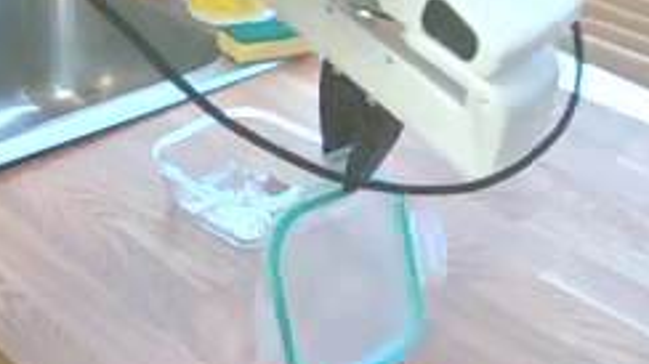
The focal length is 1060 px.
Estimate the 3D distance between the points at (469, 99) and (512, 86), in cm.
3.6
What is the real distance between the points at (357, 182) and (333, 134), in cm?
3.4
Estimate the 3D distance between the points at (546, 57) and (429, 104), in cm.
6.5
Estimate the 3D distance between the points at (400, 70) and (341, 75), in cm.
5.9
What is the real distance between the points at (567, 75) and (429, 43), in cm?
6.5
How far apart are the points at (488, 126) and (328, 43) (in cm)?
10.8
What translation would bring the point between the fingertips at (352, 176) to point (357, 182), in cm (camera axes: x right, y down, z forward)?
0.1, 0.3, -1.4
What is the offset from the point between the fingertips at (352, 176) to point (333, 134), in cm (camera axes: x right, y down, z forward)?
-1.5, -2.5, -2.6
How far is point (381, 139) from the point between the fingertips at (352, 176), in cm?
6.0
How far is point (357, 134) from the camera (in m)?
0.597
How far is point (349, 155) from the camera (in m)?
0.614
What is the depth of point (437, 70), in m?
0.510
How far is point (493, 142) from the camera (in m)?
0.493
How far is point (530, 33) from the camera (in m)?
0.452
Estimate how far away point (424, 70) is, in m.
0.514
